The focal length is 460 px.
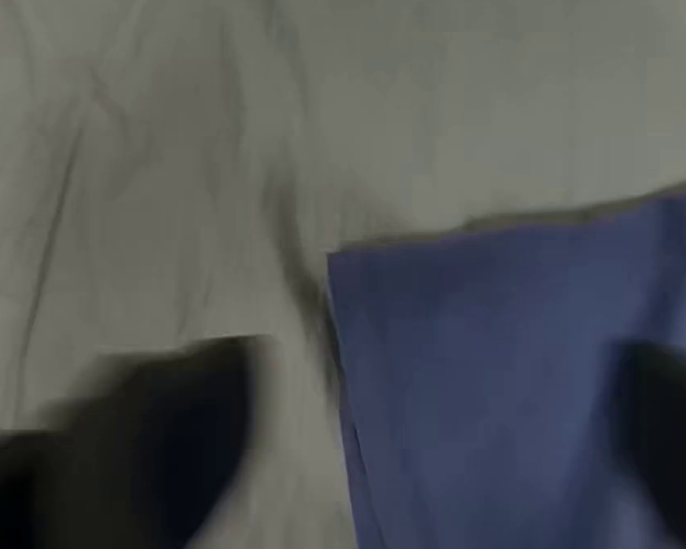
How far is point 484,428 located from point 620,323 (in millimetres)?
76

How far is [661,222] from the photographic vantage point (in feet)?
0.64

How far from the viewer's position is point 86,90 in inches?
9.44

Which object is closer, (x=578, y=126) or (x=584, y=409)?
(x=584, y=409)

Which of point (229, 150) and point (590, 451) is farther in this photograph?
point (229, 150)

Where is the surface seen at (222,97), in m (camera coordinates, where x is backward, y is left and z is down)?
(-0.232, 0.067, -0.090)

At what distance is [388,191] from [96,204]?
6.00 inches

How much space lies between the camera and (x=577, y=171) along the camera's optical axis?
8.26 inches

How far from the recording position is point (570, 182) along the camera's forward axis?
209mm

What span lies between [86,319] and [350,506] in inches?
5.79

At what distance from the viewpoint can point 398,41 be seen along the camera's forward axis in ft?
0.76

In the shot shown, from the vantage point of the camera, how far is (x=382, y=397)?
0.634 ft

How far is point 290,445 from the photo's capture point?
0.648ft

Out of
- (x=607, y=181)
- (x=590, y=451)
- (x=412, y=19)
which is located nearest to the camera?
(x=590, y=451)

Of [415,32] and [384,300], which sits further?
[415,32]

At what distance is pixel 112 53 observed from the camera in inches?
9.63

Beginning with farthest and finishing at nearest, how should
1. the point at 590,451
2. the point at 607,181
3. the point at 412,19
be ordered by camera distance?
the point at 412,19
the point at 607,181
the point at 590,451

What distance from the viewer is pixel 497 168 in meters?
0.21

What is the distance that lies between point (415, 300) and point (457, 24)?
6.33 inches

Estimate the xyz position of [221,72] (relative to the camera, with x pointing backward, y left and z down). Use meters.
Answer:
(-0.235, 0.071, -0.106)

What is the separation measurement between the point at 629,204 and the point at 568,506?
152 millimetres

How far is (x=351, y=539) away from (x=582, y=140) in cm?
22.5

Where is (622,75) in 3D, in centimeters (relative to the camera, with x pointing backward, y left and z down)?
(-21.8, -16.3, -11.1)
